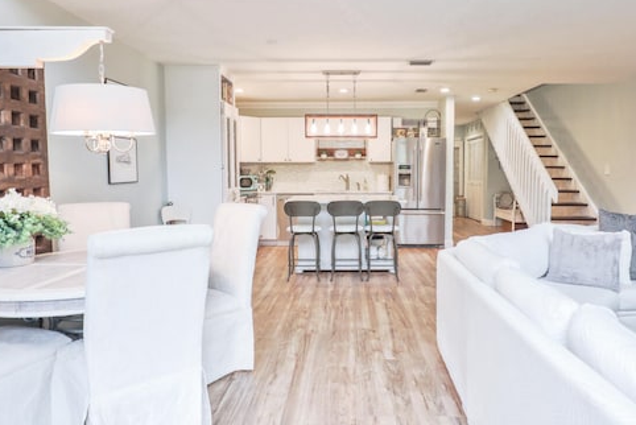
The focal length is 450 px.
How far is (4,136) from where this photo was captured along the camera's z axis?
9.23ft

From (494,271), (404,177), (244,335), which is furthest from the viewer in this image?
(404,177)

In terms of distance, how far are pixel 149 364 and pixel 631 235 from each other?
3257 mm

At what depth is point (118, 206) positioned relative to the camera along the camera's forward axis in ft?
11.3

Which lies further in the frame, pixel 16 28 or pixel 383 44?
pixel 383 44

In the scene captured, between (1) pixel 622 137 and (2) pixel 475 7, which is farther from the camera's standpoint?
(1) pixel 622 137

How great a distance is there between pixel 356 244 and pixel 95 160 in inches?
116

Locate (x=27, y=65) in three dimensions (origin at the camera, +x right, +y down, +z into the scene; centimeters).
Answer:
(-159, -81, 253)

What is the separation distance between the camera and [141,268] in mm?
1772

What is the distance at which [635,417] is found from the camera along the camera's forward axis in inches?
36.2

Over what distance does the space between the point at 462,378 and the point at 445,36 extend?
117 inches

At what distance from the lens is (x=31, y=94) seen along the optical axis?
10.1 feet

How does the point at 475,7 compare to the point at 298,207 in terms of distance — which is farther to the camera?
the point at 298,207

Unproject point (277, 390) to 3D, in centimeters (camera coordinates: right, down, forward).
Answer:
(-23, 104, 268)

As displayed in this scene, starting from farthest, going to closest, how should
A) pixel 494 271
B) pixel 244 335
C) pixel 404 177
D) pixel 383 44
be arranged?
1. pixel 404 177
2. pixel 383 44
3. pixel 244 335
4. pixel 494 271

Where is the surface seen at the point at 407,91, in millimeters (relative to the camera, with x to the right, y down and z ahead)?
(1393, -1878, 6867)

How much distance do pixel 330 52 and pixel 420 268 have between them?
114 inches

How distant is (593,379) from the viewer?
1.09 m

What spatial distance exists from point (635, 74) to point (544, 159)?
231 centimetres

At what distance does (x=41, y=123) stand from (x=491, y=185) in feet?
28.6

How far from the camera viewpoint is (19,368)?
201cm

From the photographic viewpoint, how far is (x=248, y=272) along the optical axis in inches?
113

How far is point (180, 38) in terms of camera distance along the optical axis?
420cm
